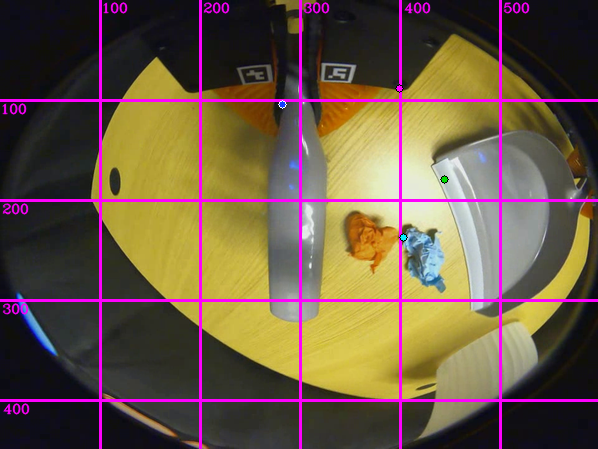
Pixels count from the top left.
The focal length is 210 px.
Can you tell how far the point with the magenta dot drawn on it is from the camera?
6.1 centimeters
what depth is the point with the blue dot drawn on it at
9.0 centimeters
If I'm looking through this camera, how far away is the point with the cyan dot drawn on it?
15.4 centimeters
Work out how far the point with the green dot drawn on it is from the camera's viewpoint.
13.0 centimeters
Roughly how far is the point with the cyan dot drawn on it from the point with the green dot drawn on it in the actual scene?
6.5 centimeters
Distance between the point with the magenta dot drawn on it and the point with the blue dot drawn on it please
6.1 centimeters
